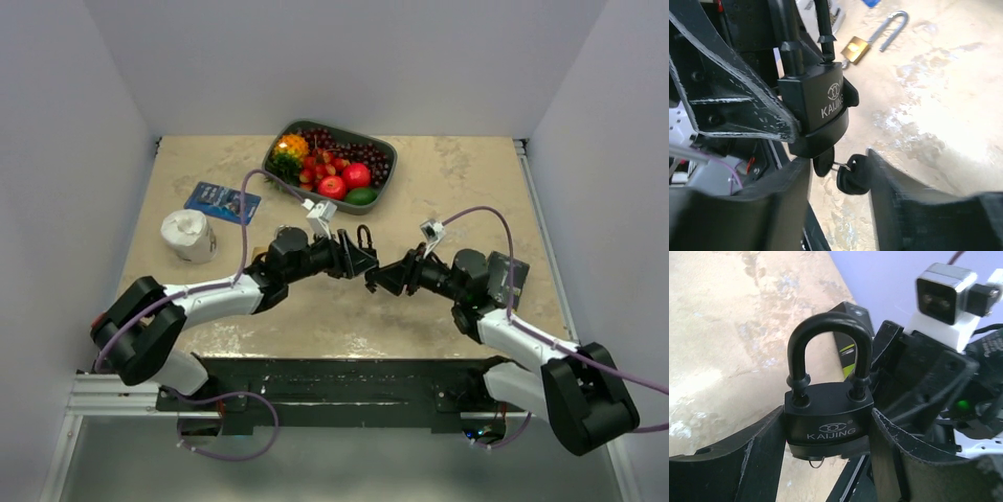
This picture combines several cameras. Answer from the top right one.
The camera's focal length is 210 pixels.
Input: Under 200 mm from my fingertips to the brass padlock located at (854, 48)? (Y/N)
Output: N
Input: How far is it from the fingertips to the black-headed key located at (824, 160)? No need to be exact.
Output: 11 mm
